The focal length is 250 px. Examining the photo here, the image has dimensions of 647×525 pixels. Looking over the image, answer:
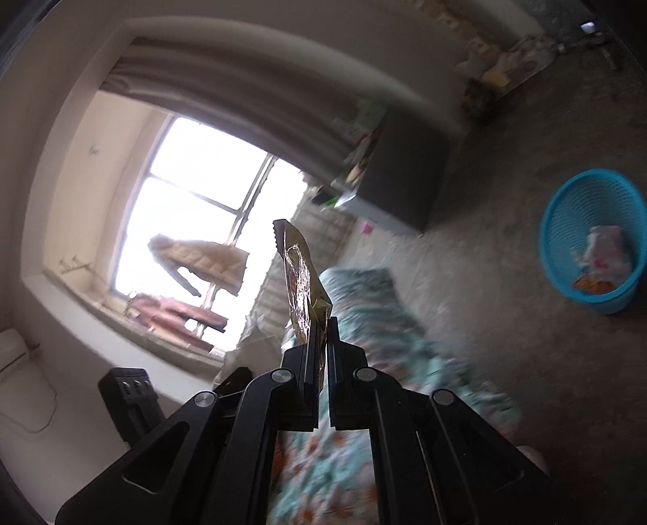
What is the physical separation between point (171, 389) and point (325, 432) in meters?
1.372

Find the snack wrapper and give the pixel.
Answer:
[301, 278]

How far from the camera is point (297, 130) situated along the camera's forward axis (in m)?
1.310

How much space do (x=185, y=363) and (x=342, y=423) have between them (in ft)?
5.842

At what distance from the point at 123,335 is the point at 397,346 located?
185.3 centimetres

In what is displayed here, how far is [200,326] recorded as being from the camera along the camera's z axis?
7.178ft

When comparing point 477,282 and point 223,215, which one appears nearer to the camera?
point 477,282

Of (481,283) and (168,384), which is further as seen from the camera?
(168,384)

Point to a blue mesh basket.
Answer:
(557, 225)

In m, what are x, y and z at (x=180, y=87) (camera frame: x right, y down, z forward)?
(-0.877, -1.127, 1.059)

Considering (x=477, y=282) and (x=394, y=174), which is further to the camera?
(x=394, y=174)

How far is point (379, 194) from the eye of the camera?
3.743ft

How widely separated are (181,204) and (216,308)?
3.971 ft

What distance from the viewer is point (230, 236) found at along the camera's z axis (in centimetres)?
245.2

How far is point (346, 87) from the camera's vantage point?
1.190 meters

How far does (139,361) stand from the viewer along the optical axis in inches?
46.60

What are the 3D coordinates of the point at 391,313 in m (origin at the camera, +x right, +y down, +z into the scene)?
(0.132, 0.086, 0.444)

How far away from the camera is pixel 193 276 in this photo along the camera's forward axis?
1856 millimetres

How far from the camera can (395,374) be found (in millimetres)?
268
